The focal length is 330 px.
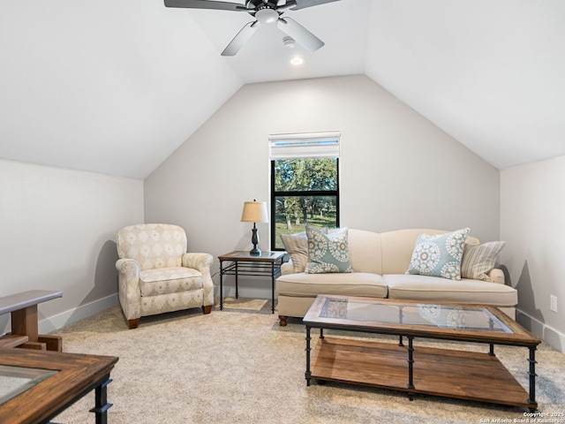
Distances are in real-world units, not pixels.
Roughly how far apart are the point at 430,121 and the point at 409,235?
1.32m

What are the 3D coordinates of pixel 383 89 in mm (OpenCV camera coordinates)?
(1184, -1432, 3855)

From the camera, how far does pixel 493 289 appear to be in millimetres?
2771

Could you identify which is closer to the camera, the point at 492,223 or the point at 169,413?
the point at 169,413

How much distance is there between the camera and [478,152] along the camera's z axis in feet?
11.6

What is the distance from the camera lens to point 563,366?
2271mm

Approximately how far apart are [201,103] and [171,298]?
2224 mm

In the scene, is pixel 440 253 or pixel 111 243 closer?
pixel 440 253

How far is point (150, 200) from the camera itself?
14.5 feet

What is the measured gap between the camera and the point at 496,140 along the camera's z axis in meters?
3.00

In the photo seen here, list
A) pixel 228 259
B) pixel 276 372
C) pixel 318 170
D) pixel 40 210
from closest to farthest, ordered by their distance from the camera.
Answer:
pixel 276 372 → pixel 40 210 → pixel 228 259 → pixel 318 170

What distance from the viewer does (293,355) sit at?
2.47 m

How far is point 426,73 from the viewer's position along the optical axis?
282 cm

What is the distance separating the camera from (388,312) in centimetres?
224

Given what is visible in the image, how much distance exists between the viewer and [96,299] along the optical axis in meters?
3.61

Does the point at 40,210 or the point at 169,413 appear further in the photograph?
the point at 40,210

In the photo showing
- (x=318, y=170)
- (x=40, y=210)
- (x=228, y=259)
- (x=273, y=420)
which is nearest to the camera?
(x=273, y=420)

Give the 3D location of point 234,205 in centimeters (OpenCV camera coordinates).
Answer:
(-61, -8, 419)

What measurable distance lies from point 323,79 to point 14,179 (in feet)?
10.8

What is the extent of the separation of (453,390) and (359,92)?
126 inches

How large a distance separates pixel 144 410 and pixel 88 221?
230 cm

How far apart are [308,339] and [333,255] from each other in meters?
1.32

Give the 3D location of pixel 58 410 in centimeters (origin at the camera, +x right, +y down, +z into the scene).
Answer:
(-62, 55, 91)
